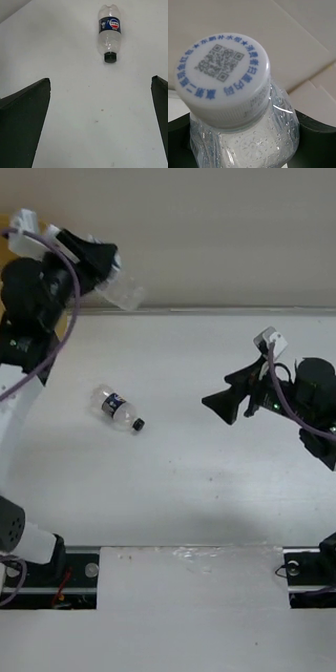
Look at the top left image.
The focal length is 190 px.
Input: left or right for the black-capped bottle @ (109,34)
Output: Right.
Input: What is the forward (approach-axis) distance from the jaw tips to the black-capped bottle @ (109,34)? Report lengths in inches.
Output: 9.8 inches.
